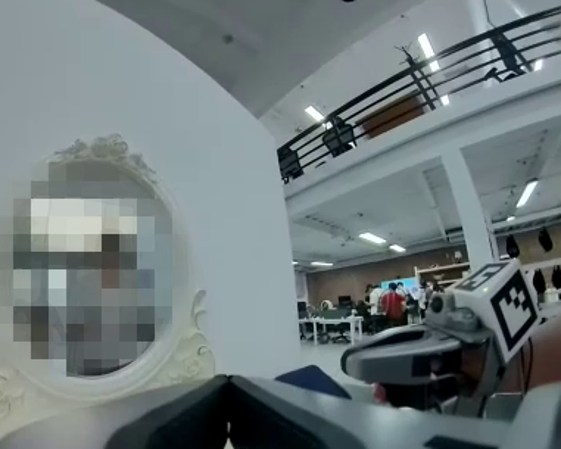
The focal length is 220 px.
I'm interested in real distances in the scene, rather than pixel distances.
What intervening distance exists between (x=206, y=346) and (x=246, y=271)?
314 mm

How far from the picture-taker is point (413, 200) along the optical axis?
3636 millimetres

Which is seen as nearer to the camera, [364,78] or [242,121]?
[242,121]

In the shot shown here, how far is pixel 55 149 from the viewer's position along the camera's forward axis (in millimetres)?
387

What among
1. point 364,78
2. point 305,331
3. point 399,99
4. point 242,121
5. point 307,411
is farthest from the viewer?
point 305,331

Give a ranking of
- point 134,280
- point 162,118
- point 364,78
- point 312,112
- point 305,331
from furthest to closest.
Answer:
1. point 305,331
2. point 312,112
3. point 364,78
4. point 162,118
5. point 134,280

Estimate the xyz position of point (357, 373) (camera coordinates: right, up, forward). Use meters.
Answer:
(0.077, -0.131, 0.178)

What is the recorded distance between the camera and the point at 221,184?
2.717 feet

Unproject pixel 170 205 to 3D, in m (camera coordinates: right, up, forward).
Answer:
(-0.318, 0.065, 0.602)

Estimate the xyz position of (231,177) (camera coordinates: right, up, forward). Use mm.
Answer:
(-189, 194, 888)

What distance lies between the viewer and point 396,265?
650.7 centimetres

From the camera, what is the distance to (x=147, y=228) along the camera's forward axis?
0.553 m

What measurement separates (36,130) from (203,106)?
0.660 meters

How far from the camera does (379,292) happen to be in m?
5.982

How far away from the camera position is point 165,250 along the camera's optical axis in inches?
22.47

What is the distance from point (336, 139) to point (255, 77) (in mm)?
2120

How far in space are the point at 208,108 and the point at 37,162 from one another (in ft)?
2.364

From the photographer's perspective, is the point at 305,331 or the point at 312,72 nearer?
the point at 312,72

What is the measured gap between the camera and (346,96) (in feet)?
15.559

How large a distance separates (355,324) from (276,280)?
566.7 cm

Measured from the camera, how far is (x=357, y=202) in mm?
3523

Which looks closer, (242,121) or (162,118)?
(162,118)

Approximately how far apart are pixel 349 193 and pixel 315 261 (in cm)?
330.7
